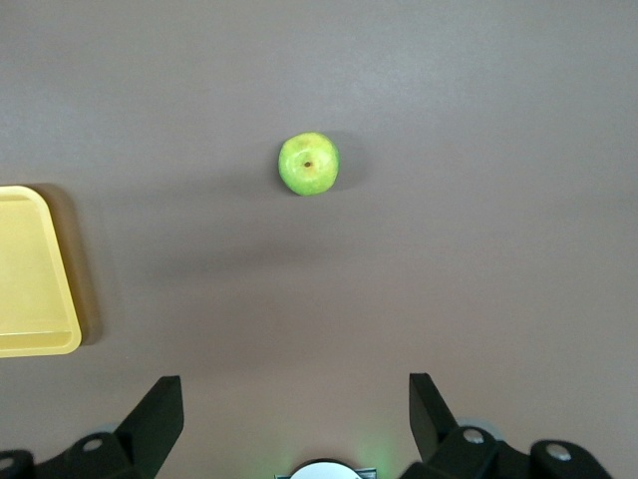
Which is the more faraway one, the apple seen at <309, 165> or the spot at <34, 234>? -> spot at <34, 234>
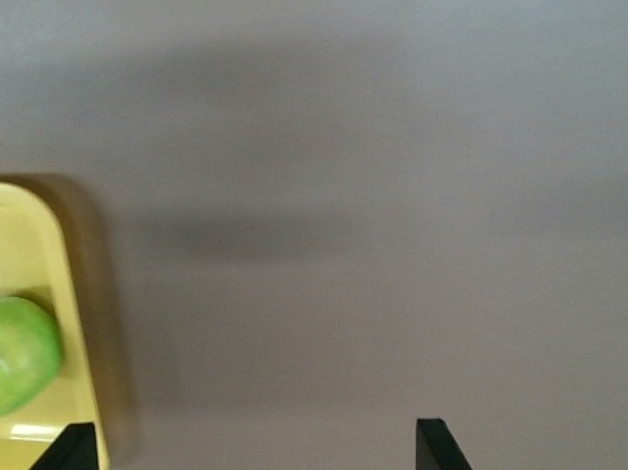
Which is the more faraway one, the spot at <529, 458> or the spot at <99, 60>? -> spot at <529, 458>
